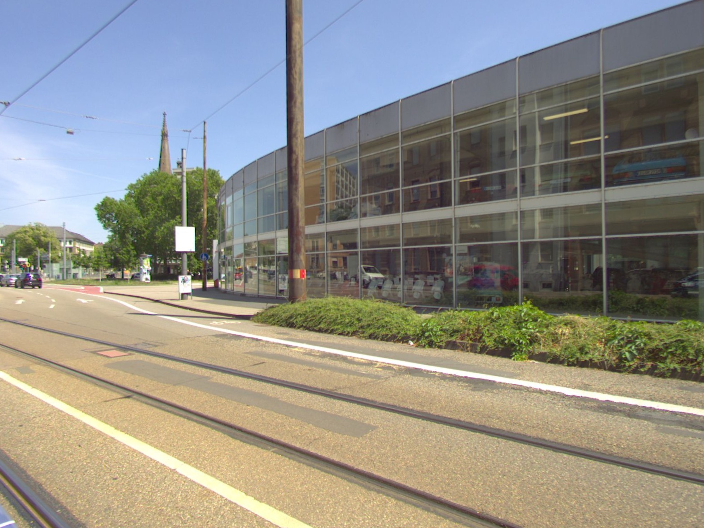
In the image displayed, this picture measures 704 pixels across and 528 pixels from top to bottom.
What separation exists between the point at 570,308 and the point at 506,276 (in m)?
2.64

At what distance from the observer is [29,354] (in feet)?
25.7

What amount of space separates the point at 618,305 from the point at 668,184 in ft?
9.42

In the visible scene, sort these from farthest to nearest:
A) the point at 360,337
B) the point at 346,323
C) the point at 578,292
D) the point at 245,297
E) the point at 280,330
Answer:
the point at 245,297, the point at 578,292, the point at 280,330, the point at 346,323, the point at 360,337

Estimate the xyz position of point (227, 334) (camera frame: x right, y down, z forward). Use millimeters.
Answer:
(-2989, 1662, 10543)

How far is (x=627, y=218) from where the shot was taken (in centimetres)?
1198

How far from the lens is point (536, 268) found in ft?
72.7

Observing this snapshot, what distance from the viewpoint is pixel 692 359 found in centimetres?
638

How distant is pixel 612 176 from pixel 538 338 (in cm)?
615

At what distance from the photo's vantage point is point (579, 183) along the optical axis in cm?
1207

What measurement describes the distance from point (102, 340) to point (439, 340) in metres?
7.31

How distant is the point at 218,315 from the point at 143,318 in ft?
8.86

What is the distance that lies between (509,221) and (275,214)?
11399mm

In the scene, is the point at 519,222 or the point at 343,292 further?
the point at 343,292

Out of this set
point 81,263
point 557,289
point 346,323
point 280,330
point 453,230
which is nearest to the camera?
point 346,323

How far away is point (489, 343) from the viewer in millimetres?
8019

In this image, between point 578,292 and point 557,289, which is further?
point 557,289

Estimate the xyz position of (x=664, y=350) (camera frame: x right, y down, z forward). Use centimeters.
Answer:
(441, 119, 663)

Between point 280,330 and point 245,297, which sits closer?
point 280,330

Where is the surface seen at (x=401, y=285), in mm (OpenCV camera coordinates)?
(1685, 731, 15398)

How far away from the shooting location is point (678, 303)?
1036 cm

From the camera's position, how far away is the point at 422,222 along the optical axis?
14.8m

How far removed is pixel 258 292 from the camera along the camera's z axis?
2306cm
